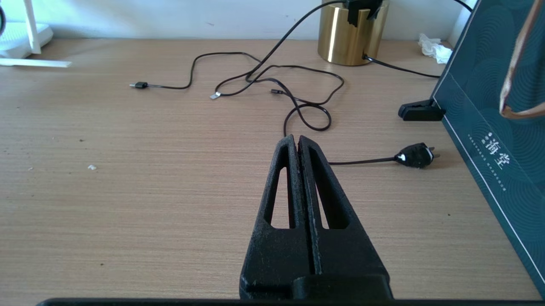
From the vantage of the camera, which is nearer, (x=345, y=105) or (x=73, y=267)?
(x=73, y=267)

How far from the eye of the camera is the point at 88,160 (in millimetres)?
369

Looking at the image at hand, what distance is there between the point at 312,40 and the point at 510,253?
507mm

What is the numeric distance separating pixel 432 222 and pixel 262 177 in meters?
0.20

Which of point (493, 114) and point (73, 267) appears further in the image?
point (493, 114)

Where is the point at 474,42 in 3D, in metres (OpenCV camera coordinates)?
(0.261, -0.145, 0.353)

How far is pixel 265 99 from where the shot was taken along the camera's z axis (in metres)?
0.46

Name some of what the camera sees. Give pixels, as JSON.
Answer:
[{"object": "dark teal box", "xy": [494, 106]}]

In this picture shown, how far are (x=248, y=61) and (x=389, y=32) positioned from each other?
318 mm

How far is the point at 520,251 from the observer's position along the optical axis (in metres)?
0.28

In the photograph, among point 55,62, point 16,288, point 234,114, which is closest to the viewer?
point 16,288

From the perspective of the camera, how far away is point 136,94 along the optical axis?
1.539 feet

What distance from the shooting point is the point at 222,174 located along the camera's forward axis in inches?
13.84

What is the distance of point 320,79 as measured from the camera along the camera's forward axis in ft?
1.64

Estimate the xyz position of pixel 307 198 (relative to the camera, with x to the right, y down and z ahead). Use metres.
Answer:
(0.011, 0.015, 0.093)

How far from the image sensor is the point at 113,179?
34.7 centimetres

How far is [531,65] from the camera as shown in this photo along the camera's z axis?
0.27 metres

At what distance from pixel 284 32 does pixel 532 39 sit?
16.97 inches
